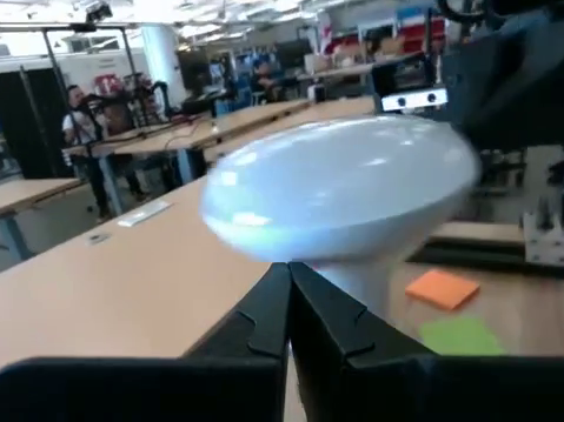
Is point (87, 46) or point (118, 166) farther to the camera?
point (87, 46)

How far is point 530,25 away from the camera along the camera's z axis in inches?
7.36

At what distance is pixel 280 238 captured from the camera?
12.7 cm

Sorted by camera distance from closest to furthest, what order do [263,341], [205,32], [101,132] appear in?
[263,341]
[101,132]
[205,32]

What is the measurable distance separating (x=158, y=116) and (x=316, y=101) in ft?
5.008

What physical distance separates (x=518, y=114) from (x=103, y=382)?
0.179 metres

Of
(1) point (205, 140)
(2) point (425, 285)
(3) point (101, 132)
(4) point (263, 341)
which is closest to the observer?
(4) point (263, 341)

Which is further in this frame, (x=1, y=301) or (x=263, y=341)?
(x=1, y=301)

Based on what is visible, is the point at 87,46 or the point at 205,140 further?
the point at 87,46

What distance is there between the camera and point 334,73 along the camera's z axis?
4.599 meters

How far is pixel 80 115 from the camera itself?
321.8 cm

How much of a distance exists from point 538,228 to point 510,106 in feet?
1.954

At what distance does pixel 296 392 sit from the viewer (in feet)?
1.435

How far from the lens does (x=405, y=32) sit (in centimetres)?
466.4

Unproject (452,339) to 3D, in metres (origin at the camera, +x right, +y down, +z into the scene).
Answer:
(0.206, 0.155, 0.473)

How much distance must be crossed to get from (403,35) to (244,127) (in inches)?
114.87

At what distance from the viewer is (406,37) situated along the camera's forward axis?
4.572 meters

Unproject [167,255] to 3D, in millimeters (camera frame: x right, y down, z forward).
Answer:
(-274, 107, 896)

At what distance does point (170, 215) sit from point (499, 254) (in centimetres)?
90.0

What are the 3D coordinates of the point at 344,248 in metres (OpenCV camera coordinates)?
(0.020, 0.012, 0.123)

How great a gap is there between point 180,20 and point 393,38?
3.028 m

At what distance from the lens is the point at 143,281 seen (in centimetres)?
79.0

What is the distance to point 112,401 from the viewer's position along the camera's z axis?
34 mm
